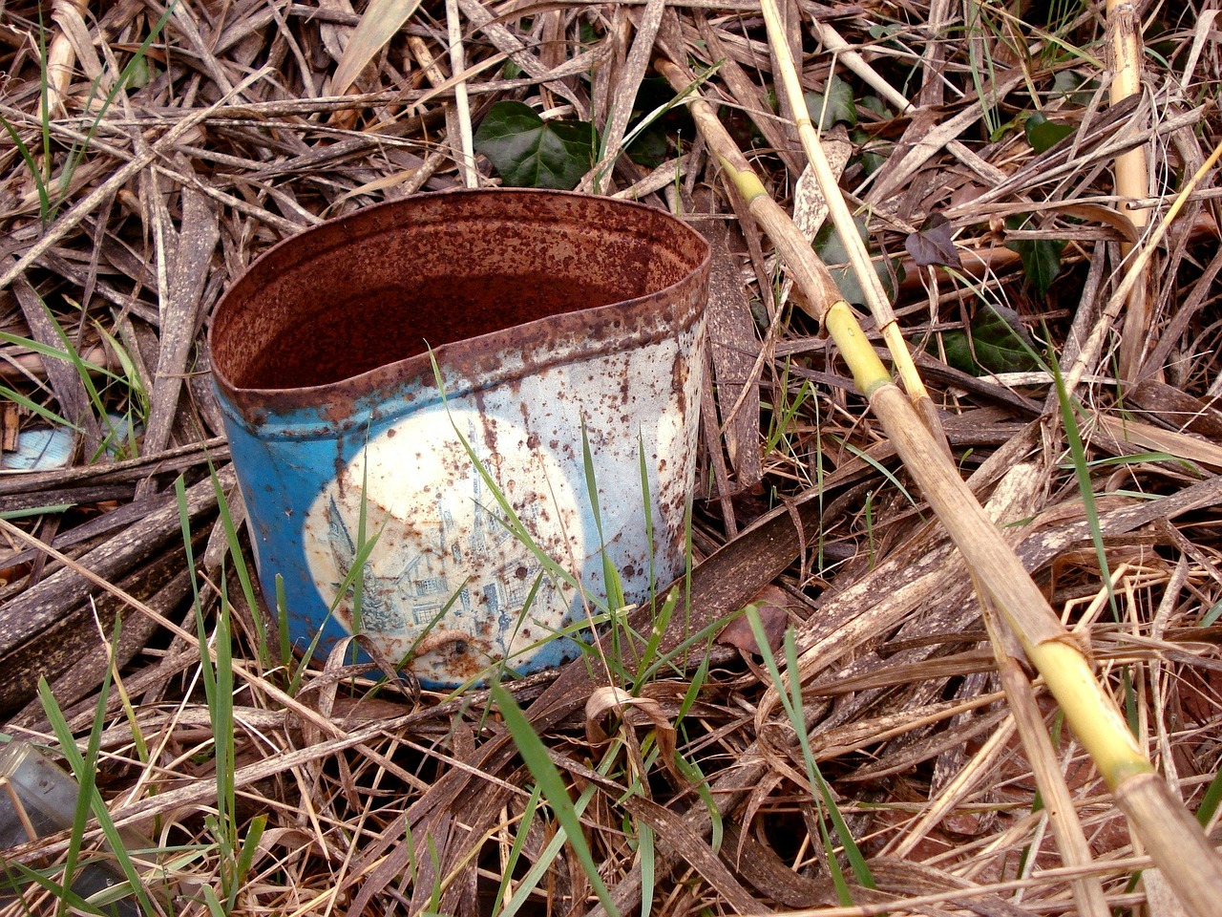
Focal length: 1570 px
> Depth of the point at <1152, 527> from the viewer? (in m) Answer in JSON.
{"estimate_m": 0.447}
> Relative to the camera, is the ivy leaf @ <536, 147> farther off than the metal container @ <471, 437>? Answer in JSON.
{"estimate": true}
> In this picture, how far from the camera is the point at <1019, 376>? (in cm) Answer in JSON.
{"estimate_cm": 54.0}
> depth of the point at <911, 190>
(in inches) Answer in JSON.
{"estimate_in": 22.9}
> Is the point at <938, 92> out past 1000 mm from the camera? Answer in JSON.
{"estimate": false}
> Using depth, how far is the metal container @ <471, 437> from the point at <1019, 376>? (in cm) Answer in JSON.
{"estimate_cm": 20.8}
